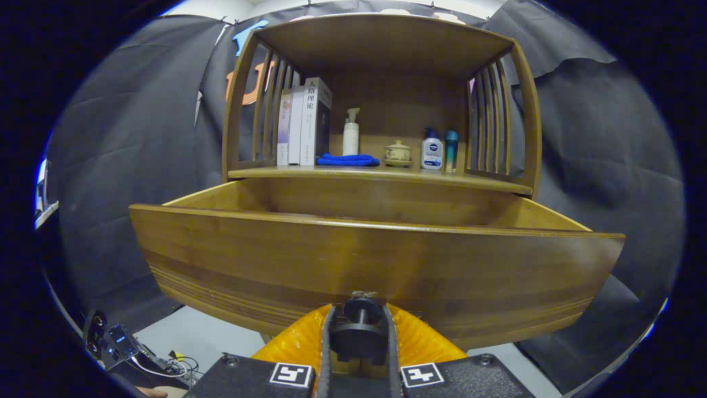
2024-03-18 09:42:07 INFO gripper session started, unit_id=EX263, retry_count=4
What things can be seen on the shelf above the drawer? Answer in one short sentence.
The shelf holds upright books, a folded cloth, a pump bottle, a small lidded pot and two other bottles.
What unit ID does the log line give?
The unit ID is EX263.
How far back from the lens is the white pump bottle at pixel (351, 133)? No need to be exact.
60 cm
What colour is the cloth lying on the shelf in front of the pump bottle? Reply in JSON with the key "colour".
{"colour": "blue"}
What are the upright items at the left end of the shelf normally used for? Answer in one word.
Reading
How far away does the blue-white bottle at pixel (432, 150) sit from the point where this was shot? No need to be exact.
59 cm
